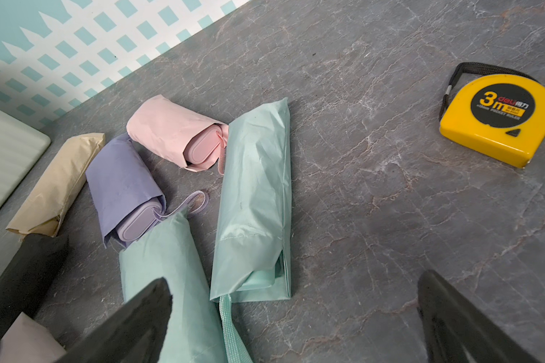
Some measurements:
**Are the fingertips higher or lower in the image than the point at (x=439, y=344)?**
higher

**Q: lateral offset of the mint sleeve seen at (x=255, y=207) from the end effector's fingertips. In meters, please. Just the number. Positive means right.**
-0.029

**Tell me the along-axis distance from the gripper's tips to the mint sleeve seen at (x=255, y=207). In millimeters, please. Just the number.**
97

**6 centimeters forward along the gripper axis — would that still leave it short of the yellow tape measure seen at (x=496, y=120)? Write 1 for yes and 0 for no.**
1

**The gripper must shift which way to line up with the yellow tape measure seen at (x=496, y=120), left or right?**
right

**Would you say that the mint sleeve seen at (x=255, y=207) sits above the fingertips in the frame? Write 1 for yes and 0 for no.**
1

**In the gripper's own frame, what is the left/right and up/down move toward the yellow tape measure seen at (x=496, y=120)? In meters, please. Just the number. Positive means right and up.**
(0.143, 0.035)

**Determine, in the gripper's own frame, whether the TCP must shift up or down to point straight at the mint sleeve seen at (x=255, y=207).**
down

